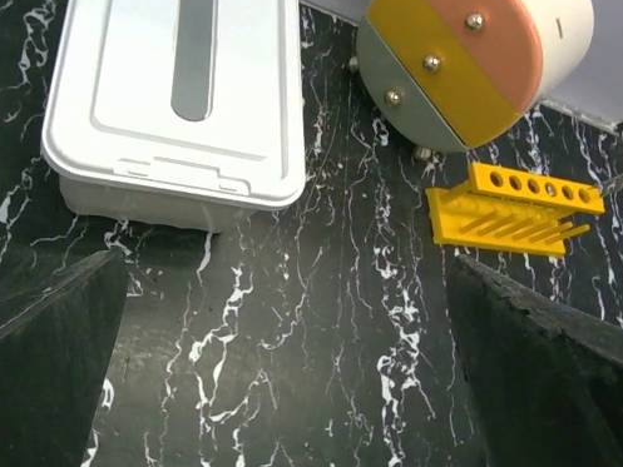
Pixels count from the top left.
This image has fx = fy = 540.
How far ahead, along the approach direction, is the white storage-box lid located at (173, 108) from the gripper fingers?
About 0.255 m
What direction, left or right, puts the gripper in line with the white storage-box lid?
Left
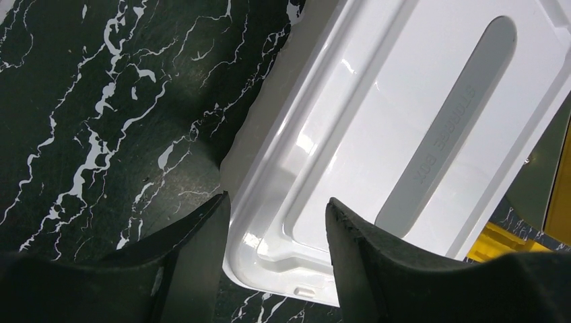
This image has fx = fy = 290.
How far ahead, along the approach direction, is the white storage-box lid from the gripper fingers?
About 0.063 m
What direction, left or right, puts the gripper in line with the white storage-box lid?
Right
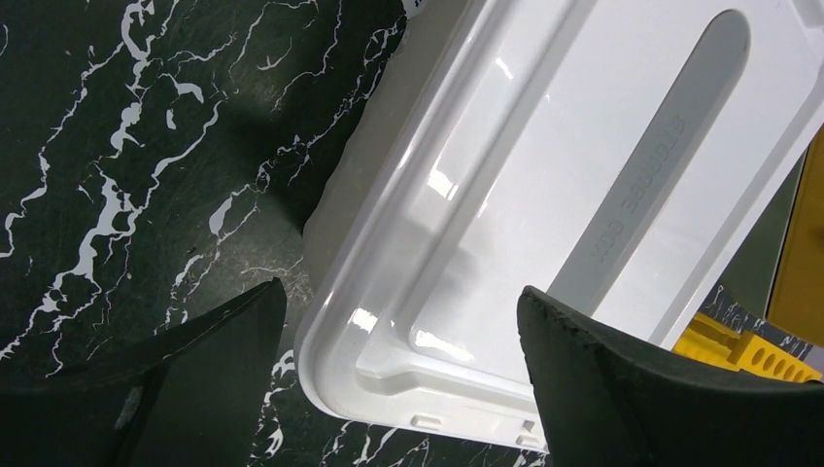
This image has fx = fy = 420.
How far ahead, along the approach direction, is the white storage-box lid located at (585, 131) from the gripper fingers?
About 0.059 m
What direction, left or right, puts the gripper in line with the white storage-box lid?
Right
